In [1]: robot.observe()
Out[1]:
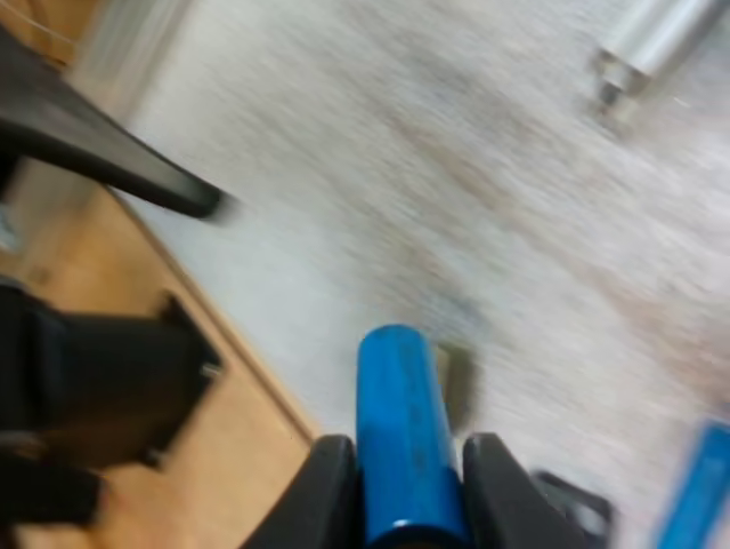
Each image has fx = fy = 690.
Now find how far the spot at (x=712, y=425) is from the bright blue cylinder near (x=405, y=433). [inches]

About 7.2 inches

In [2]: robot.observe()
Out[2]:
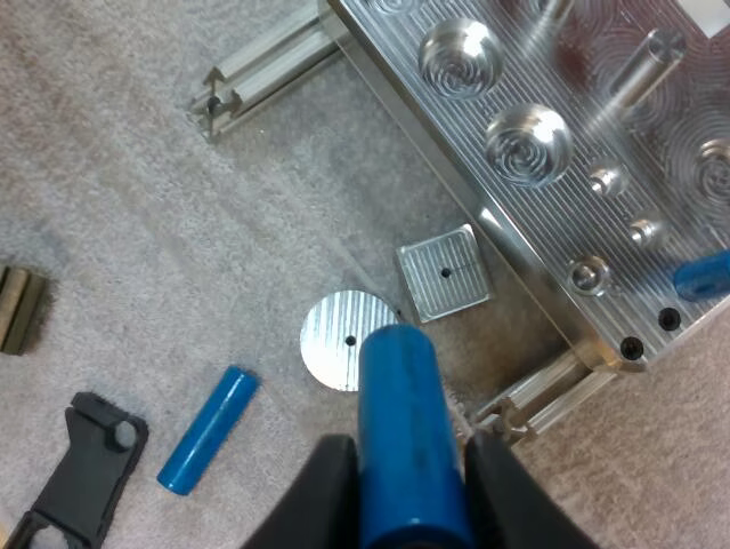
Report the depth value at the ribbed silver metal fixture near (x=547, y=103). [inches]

About 12.9 inches

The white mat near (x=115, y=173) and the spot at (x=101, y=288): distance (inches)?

About 2.4 inches

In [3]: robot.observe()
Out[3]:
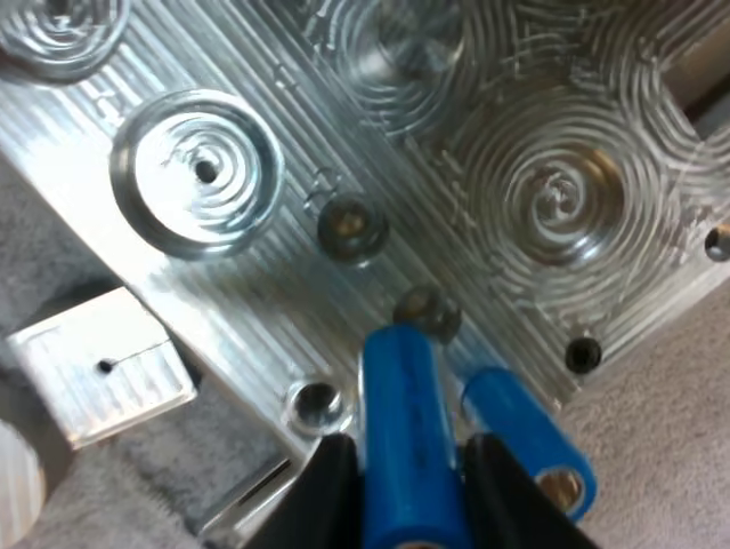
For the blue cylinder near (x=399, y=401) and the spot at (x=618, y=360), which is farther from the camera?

The spot at (x=618, y=360)

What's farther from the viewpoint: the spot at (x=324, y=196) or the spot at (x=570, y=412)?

The spot at (x=570, y=412)

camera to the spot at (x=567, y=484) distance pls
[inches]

About 5.8 inches

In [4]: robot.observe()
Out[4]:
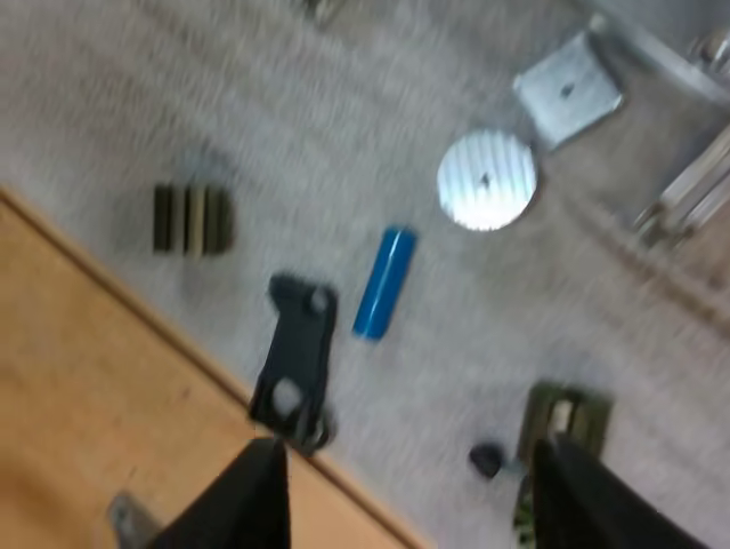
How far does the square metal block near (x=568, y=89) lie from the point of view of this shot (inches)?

About 13.2 inches

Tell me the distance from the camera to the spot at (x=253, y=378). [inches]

About 16.7 inches

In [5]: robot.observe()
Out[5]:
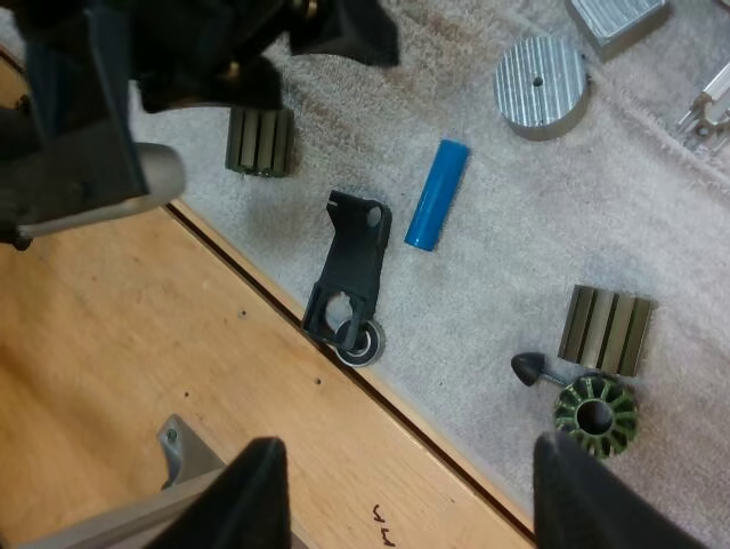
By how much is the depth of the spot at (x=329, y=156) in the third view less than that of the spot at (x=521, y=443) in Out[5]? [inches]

8.9 inches

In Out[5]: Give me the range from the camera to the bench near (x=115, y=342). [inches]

About 19.6 inches

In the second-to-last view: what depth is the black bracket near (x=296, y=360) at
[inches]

About 15.8 inches

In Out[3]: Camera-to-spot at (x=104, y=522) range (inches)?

About 9.7 inches

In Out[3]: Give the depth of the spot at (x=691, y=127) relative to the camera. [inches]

About 7.1 inches

